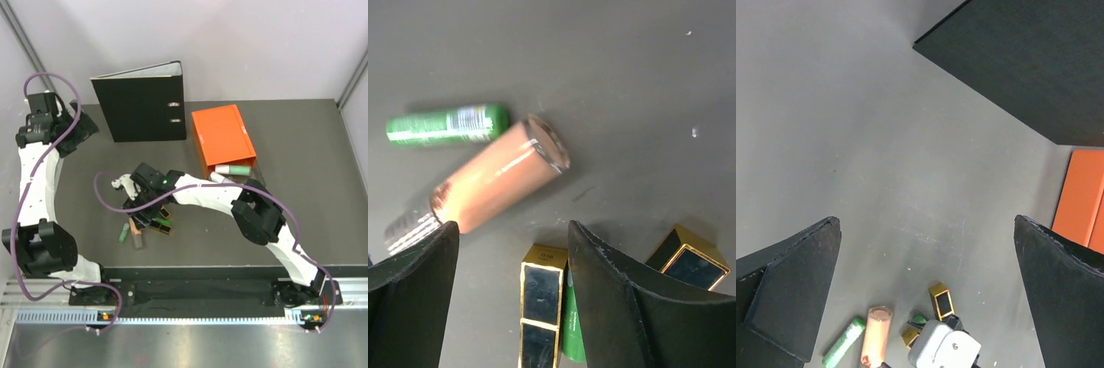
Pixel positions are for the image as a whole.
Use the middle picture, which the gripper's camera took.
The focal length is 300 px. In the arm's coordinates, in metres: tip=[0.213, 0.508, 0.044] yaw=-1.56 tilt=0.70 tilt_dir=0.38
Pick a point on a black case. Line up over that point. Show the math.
Black case: pixel (543, 295)
Spot straight below the gripper: (527, 211)
Error right in the picture ≈ 0.016 m
Error up in the picture ≈ -0.039 m
Picture right, in the arm's axes = (cos(yaw), sin(yaw)) = (cos(-1.56), sin(-1.56)) = (0.011, -1.000)
Picture up, in the arm's axes = (-sin(yaw), cos(yaw)) = (1.000, 0.011)
Move = error right × picture right + error up × picture up = 0.016 × (0.011, -1.000) + (-0.039) × (1.000, 0.011) = (-0.039, -0.016) m
New position = tip + move = (0.213, 0.508) + (-0.039, -0.016) = (0.174, 0.492) m
Length of the move = √((-0.039)² + (-0.016)²) = 0.042 m
Lined up before moving (within 0.02 m)? 0.042 ≥ 0.02, so no
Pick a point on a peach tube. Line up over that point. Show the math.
Peach tube: pixel (497, 180)
Spot straight below the gripper: (527, 211)
Error right in the picture ≈ -0.007 m
Error up in the picture ≈ 0.023 m
Picture right, in the arm's axes = (cos(yaw), sin(yaw)) = (cos(-1.56), sin(-1.56)) = (0.011, -1.000)
Picture up, in the arm's axes = (-sin(yaw), cos(yaw)) = (1.000, 0.011)
Move = error right × picture right + error up × picture up = -0.007 × (0.011, -1.000) + 0.023 × (1.000, 0.011) = (0.023, 0.007) m
New position = tip + move = (0.213, 0.508) + (0.023, 0.007) = (0.236, 0.515) m
Length of the move = √(0.023² + 0.007²) = 0.024 m
Lined up before moving (within 0.02 m)? 0.024 ≥ 0.02, so no
